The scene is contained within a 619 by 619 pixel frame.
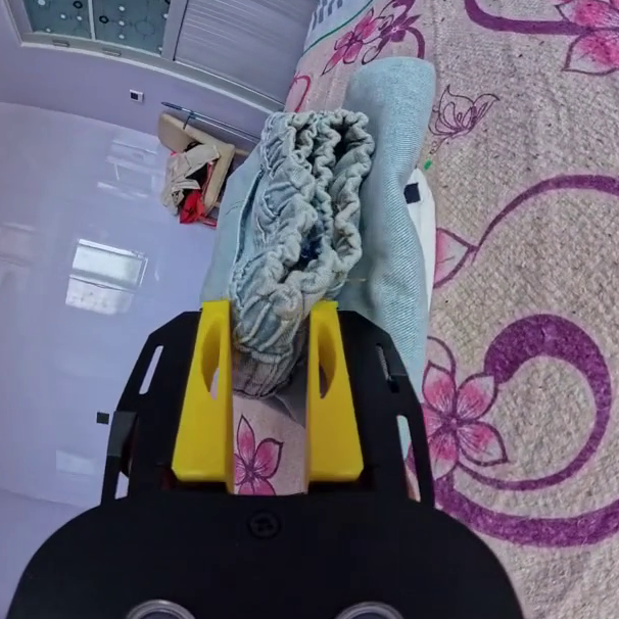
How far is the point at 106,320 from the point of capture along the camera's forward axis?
184.2 cm

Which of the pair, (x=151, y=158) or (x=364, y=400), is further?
(x=151, y=158)

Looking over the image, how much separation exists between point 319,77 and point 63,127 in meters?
2.408

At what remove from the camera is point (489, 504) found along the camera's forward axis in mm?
121

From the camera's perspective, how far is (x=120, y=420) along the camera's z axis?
65 millimetres

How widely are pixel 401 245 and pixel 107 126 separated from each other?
2.608m

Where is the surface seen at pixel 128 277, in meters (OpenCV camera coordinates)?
(-1.363, -0.242, 1.898)

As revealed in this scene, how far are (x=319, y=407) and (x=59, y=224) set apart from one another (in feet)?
8.093

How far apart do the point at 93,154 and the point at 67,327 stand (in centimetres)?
136.6

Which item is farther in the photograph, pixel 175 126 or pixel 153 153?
pixel 153 153

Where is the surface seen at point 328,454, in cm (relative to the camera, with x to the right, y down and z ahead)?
(0.5, 3.5, 6.5)

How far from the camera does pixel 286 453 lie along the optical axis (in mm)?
273

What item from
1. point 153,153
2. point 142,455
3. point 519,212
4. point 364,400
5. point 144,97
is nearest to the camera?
point 142,455

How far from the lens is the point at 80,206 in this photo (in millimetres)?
1639

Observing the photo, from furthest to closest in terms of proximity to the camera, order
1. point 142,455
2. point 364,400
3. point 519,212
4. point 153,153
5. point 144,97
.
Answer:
point 153,153 → point 144,97 → point 519,212 → point 364,400 → point 142,455

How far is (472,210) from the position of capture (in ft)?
0.561

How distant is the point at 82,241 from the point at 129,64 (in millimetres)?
1303

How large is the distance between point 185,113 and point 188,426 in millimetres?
2001

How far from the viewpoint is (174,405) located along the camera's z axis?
71mm

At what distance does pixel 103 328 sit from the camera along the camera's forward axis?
183.5 centimetres

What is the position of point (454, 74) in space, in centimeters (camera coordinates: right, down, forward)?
(13.4, -19.9, 18.6)

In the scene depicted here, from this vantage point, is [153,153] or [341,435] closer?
[341,435]

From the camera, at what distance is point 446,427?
158mm
